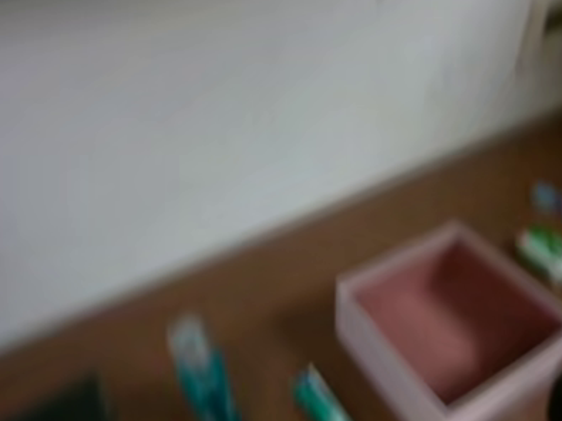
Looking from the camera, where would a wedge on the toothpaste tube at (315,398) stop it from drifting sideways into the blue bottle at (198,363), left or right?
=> left
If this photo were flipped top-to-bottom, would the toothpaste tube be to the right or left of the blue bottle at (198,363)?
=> right
